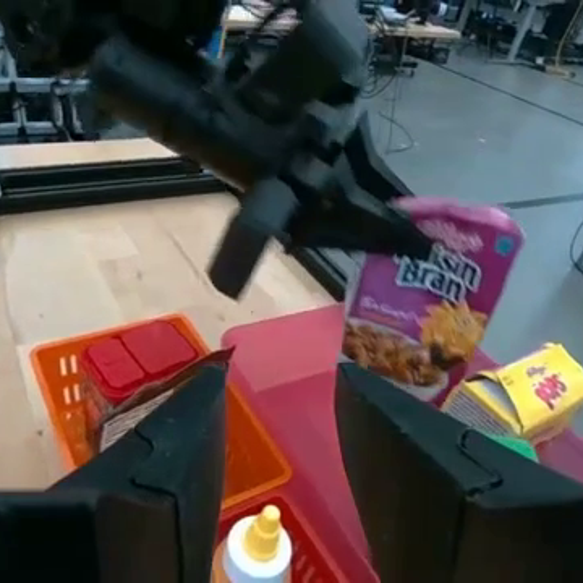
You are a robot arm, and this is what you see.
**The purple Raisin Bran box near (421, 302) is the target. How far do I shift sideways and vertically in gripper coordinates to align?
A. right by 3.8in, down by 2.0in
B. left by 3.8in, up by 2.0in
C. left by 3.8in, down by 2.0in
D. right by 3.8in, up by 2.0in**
A

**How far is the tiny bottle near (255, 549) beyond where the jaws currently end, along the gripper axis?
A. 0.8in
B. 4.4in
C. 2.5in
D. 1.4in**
C

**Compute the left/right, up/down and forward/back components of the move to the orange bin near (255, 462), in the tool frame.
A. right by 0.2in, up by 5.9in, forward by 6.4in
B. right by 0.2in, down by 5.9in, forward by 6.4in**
B

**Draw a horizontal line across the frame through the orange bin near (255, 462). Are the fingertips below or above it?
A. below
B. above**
B

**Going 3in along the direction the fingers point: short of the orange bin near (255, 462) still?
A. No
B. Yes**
B

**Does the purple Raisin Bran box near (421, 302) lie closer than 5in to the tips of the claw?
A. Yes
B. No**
B

